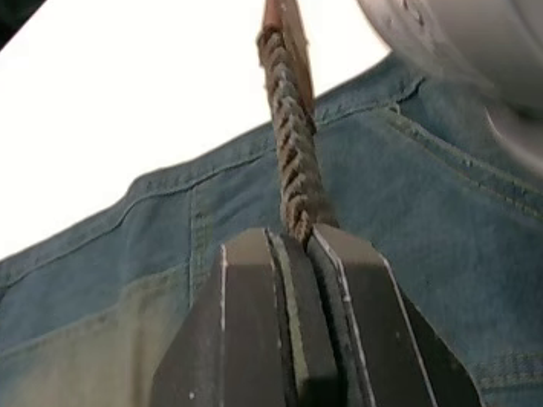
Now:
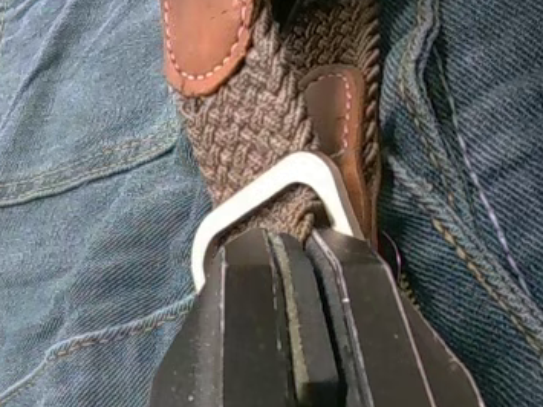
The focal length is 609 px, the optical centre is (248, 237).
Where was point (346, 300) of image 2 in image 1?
on the gripper
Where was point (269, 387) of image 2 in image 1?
on the gripper
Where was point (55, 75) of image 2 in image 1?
hidden
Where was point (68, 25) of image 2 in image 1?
hidden
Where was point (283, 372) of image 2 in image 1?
on the gripper
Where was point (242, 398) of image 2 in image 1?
on the gripper
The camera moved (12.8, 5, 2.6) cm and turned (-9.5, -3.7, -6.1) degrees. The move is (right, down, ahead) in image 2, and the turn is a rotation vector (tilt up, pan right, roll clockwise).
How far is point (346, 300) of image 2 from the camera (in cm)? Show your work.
Same point in image 1: it moves with the camera, so can't triangulate
Depth by eye ≈ 6.9 cm
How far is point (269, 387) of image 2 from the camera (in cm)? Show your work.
Same point in image 1: it moves with the camera, so can't triangulate
Depth by eye ≈ 6.0 cm
